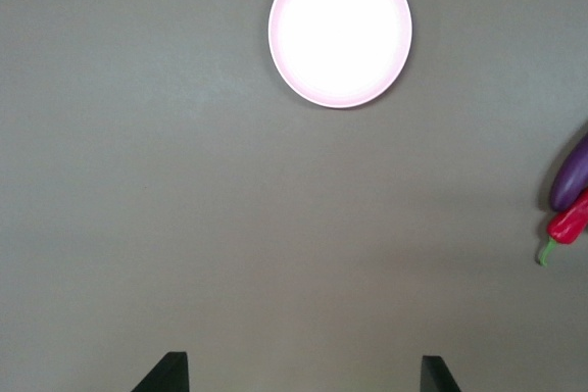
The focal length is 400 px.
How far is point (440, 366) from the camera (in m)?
0.139
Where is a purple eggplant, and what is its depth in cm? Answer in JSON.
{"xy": [575, 174], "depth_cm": 56.8}
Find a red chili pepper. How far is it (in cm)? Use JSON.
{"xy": [568, 224], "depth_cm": 59.4}
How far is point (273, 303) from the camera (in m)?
0.671
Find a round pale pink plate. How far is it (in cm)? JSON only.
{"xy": [339, 33], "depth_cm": 55.7}
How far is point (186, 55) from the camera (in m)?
0.582
